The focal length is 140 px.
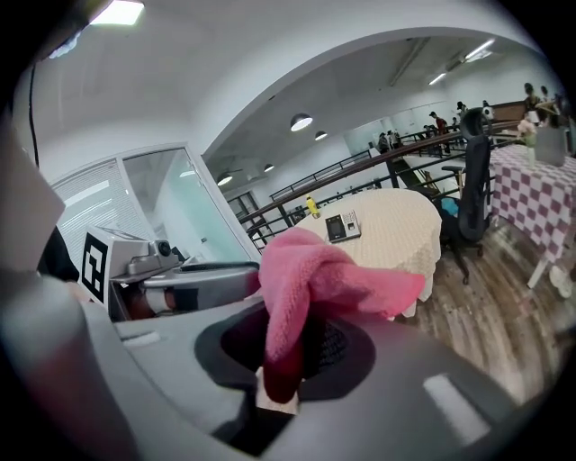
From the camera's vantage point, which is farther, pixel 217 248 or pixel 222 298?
pixel 217 248

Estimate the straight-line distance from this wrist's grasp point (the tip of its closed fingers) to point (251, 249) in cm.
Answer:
233.5

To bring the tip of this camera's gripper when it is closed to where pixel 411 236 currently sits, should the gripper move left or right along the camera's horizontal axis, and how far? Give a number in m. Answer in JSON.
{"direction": "right", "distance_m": 0.527}

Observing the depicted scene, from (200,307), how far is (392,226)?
2.499 ft

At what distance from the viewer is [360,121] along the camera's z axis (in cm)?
534.7

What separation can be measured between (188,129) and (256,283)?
2881 millimetres

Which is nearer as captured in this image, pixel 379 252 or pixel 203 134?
pixel 379 252

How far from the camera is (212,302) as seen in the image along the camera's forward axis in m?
0.100

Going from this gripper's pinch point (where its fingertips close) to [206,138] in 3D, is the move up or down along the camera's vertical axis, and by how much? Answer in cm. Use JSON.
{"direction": "up", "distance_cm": 150.4}

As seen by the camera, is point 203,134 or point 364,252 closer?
point 364,252

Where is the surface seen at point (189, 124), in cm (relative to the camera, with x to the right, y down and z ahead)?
(-172.0, -181.7, 169.2)

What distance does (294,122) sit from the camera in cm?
266.6

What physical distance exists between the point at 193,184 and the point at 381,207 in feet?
8.480

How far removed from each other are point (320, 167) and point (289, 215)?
21.924ft

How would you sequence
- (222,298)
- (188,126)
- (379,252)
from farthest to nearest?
(188,126), (379,252), (222,298)

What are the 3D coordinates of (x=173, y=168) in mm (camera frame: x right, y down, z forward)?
(-2167, -1133, 1974)

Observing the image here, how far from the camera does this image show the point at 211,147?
1829mm

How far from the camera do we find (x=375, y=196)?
929 millimetres

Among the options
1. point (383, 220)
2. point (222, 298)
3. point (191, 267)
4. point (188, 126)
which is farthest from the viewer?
point (188, 126)

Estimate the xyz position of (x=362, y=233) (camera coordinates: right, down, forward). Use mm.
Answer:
(391, 26, 661)

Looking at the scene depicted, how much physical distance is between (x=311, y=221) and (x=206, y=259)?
9.802 ft

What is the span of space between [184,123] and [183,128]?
11.9cm

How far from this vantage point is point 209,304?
0.325 ft

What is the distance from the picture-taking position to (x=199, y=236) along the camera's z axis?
8.524 ft

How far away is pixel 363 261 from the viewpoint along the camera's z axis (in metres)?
0.505

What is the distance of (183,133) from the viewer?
1.603 m

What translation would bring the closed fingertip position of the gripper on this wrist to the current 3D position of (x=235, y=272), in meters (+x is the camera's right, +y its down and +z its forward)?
(-0.040, -0.014, 0.007)
